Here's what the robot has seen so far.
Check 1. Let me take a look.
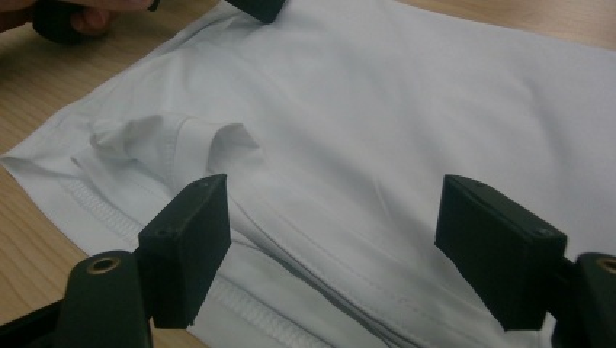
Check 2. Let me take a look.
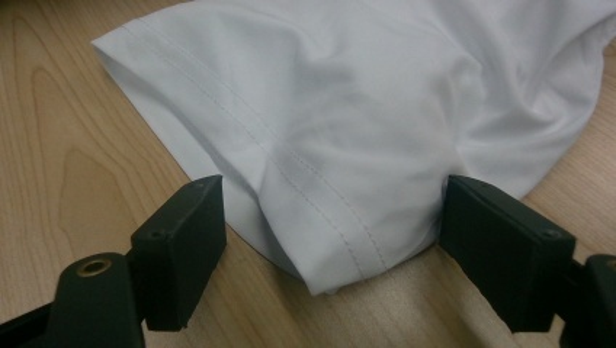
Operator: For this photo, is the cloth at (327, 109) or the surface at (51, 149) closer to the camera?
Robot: the cloth at (327, 109)
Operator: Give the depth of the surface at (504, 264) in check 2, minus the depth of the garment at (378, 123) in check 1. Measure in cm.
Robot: -8.3 centimeters
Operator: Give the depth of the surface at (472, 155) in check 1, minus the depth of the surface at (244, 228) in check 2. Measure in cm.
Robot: 4.3 centimeters
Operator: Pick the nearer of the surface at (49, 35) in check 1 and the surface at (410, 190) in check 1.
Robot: the surface at (410, 190) in check 1
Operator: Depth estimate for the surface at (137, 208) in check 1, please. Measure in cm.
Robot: 13.2 centimeters
